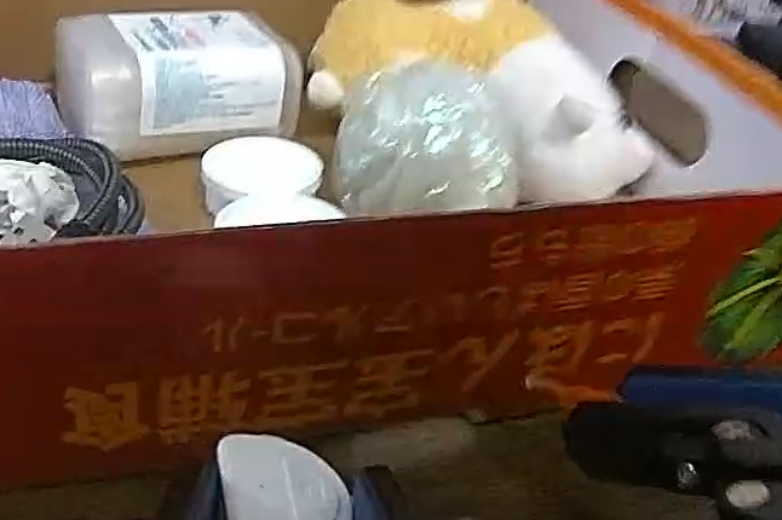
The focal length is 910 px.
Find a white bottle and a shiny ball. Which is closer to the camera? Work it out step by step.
White bottle: pixel (177, 84), depth: about 31.7 cm
Shiny ball: pixel (419, 156), depth: about 28.5 cm
Depths: 28.5 < 31.7
Closer: shiny ball
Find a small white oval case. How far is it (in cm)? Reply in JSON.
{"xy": [282, 519], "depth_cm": 14.2}
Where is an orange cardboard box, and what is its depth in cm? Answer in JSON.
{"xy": [7, 386], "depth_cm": 18.1}
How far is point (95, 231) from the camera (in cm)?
26.7
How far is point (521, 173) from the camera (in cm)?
31.4
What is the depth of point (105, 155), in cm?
29.4
